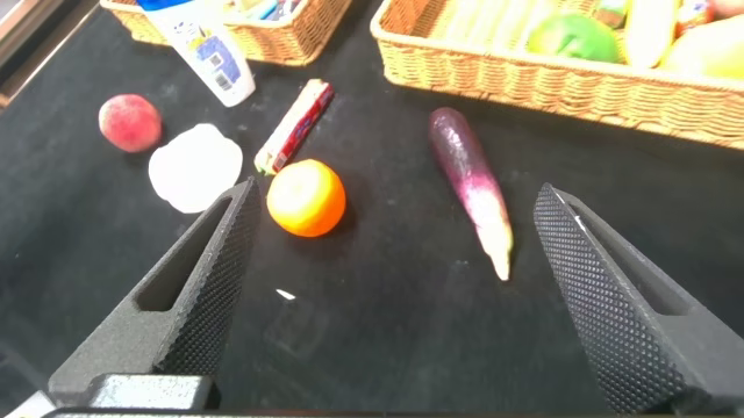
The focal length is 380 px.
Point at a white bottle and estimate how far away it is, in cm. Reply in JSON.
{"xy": [187, 21], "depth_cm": 40.5}
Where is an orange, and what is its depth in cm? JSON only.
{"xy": [306, 197], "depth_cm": 34.6}
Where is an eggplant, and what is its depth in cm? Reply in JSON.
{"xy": [456, 145], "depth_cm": 34.1}
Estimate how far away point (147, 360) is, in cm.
6.8
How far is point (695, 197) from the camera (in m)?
0.301
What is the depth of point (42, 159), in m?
0.575
